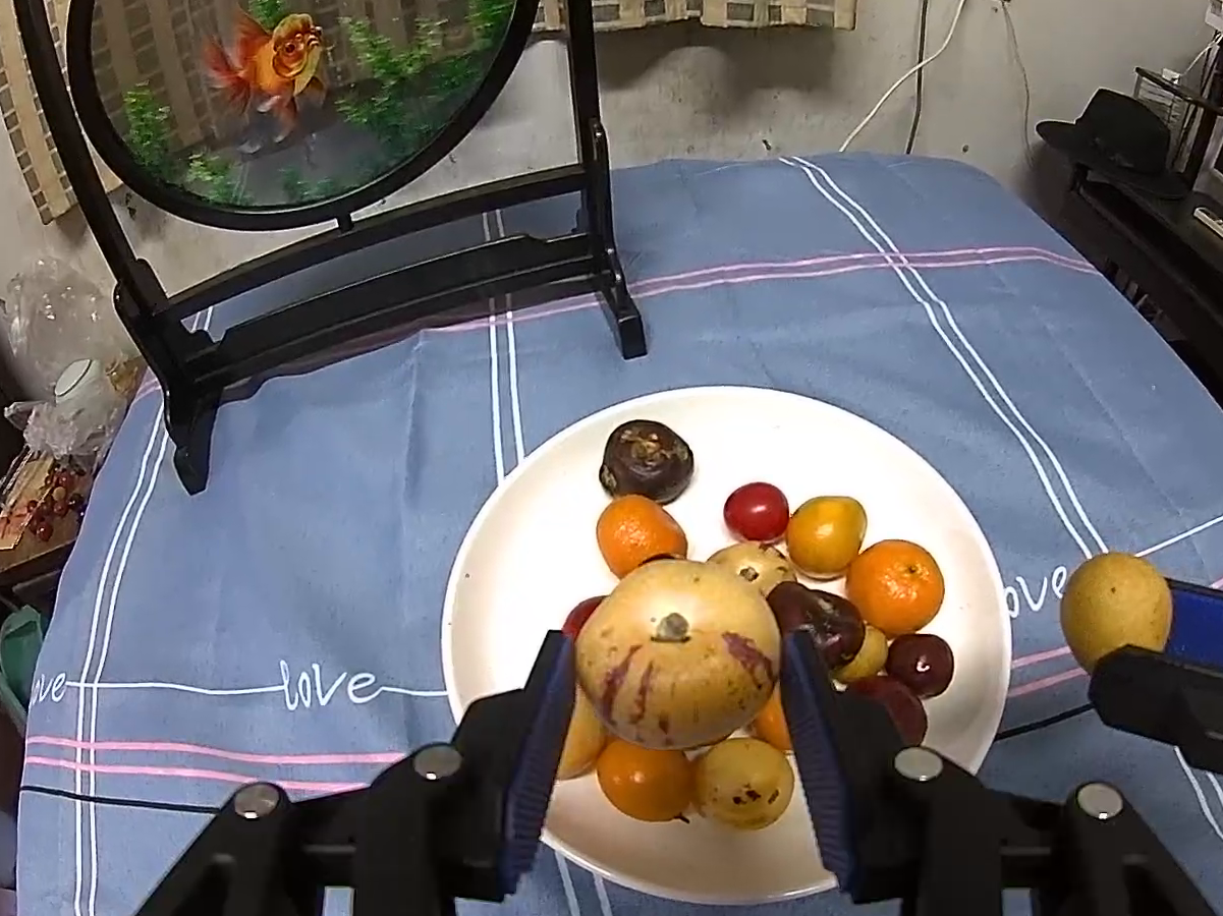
**Question:** What width must the gripper clear to close on the large yellow fruit @ x=677, y=659?
**Answer:** I'd estimate 4.0 centimeters.

**Question:** What's the as-the-crow-flies distance from the white plate @ x=531, y=558 to the large yellow fruit @ x=677, y=659?
**Answer:** About 20.2 centimeters apart.

**Question:** Which is the closer of the two, the white plate @ x=531, y=558 or the large yellow fruit @ x=677, y=659?
**Answer:** That's the large yellow fruit.

**Question:** Tell me the distance from the camera to the blue striped cloth @ x=242, y=631.
**Answer:** It's roughly 28.3 centimeters from the lens.

